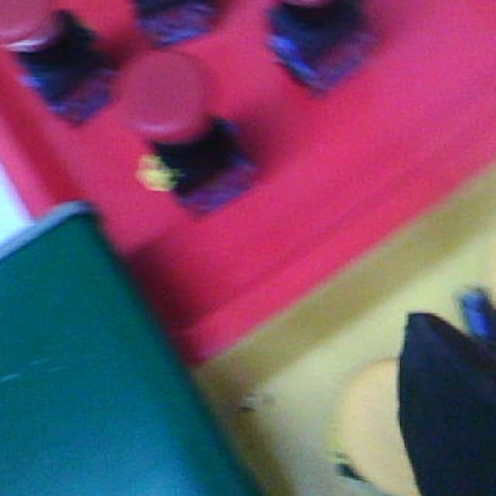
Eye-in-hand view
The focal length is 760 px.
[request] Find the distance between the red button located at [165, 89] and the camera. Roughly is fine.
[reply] 28 cm or so.
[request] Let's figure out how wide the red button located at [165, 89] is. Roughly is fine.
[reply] About 3 cm.
